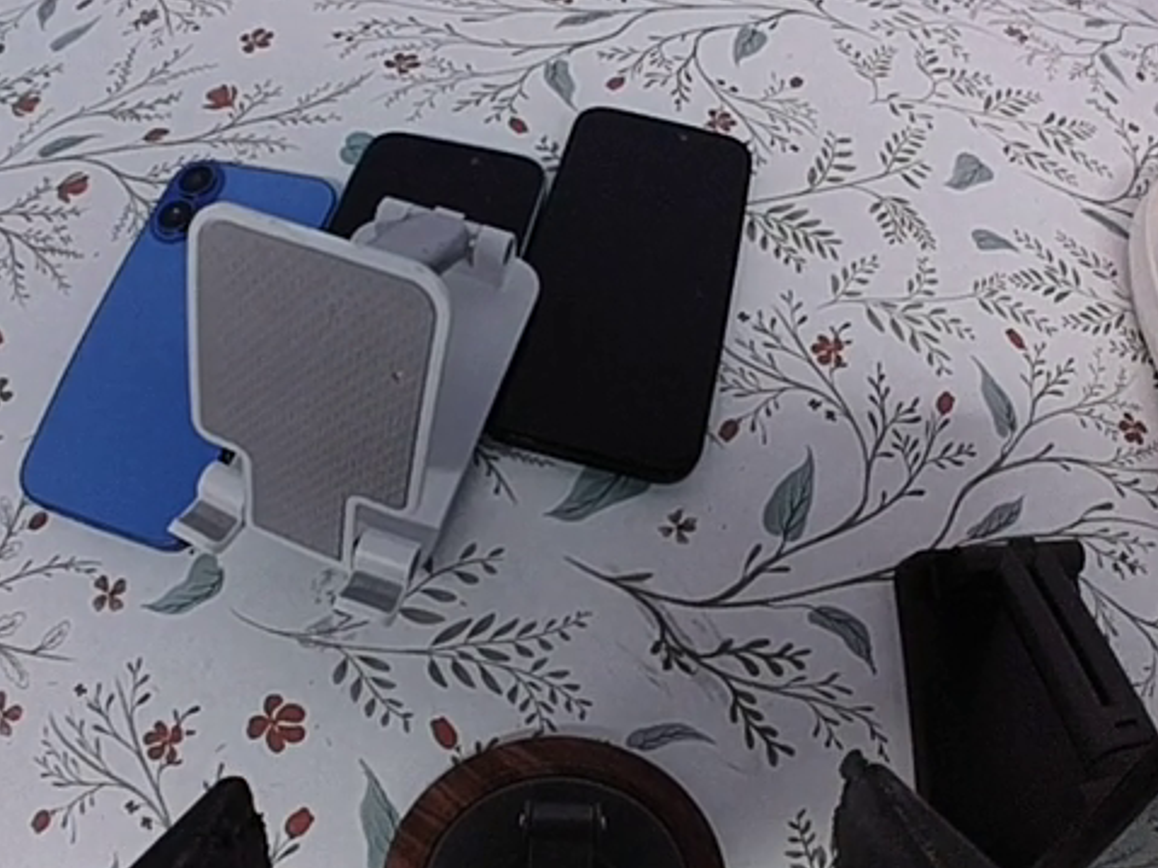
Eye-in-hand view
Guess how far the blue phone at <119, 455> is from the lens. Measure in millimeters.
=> The camera is 241 mm from the blue phone at <119, 455>.
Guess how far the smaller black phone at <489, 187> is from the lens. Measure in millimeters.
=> The camera is 289 mm from the smaller black phone at <489, 187>.
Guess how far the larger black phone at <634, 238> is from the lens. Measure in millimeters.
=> The camera is 285 mm from the larger black phone at <634, 238>.
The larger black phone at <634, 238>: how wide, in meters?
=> Probably around 0.06 m.
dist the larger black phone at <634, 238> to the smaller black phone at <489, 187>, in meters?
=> It's about 0.06 m.
